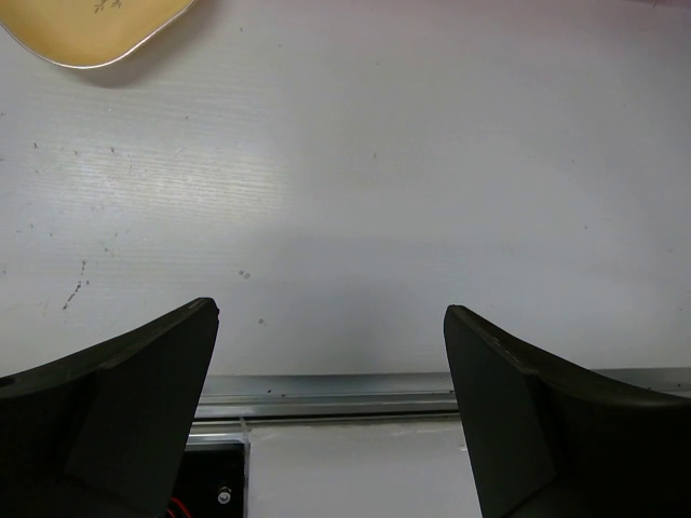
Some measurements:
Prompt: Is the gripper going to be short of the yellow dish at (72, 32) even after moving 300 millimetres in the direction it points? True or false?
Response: False

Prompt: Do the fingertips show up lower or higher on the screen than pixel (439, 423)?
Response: Higher

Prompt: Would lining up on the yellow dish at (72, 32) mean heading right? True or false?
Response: False

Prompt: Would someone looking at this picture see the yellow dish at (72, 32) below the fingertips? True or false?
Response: False

